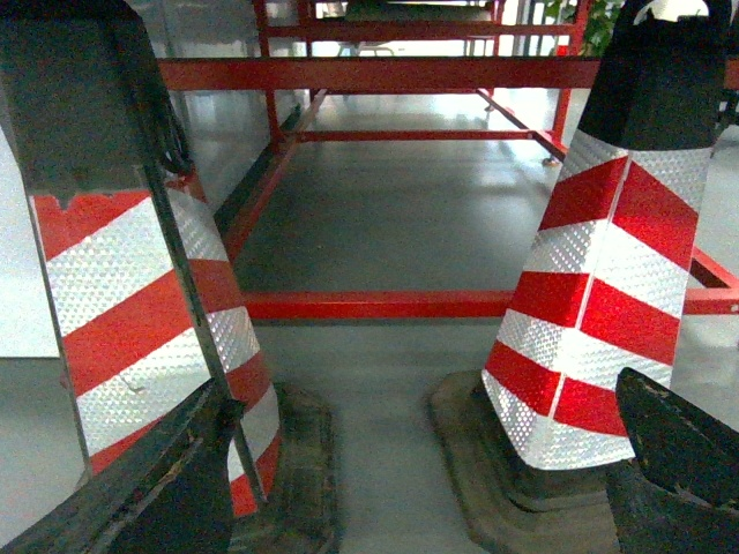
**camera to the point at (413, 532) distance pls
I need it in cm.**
62.6 cm, roughly.

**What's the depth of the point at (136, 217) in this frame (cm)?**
Depth: 38.6 cm.

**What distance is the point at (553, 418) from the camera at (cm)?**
That's 56.8 cm.

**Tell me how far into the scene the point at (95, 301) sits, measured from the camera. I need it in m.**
Roughly 0.408 m.

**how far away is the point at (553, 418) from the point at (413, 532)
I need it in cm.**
My estimate is 24.5 cm.

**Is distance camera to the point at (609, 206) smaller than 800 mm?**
yes

